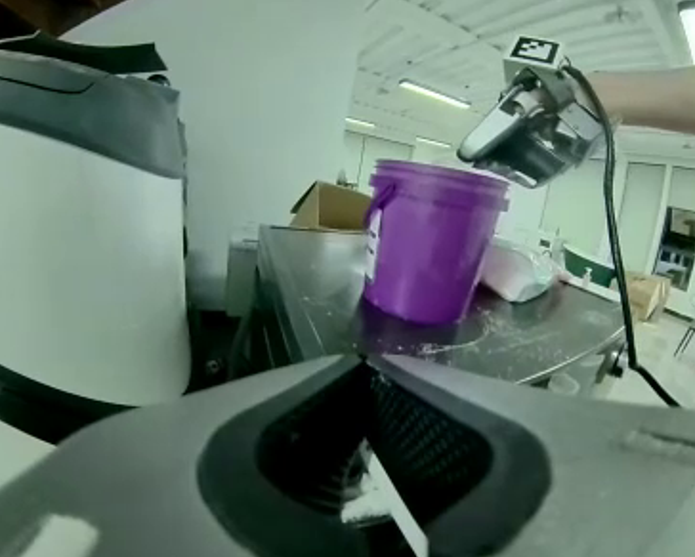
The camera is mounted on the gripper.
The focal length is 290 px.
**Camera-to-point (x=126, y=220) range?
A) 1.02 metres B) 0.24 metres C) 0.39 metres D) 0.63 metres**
B)

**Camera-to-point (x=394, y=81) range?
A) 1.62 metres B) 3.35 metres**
B)

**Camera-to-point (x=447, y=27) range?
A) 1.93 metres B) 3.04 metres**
A)

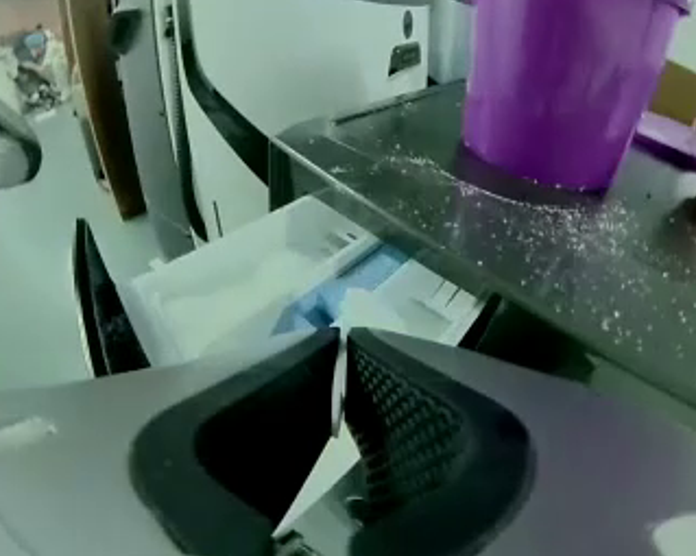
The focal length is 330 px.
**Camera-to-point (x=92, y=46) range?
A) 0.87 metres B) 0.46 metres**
A)

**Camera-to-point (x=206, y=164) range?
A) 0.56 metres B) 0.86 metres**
A)

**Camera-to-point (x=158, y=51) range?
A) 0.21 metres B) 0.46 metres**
B)

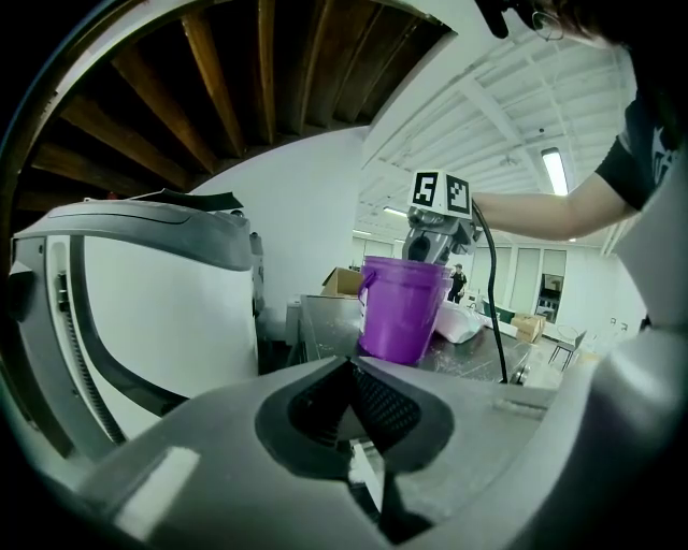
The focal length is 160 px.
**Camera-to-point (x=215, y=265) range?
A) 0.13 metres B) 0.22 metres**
B)

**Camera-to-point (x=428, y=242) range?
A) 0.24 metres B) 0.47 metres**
A)

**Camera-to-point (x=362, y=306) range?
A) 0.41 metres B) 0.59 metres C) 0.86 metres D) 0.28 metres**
D)

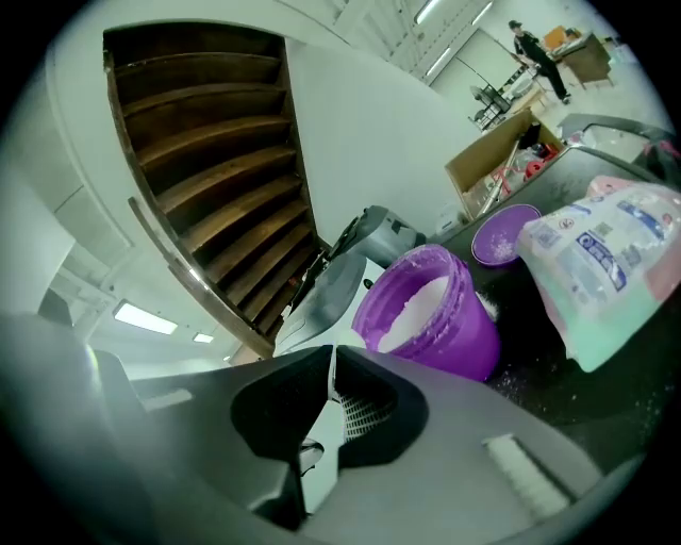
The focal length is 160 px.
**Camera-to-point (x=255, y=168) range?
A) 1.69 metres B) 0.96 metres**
B)

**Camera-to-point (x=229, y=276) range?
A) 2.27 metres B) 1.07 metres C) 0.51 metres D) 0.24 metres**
B)

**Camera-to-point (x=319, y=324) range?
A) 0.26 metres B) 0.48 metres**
B)

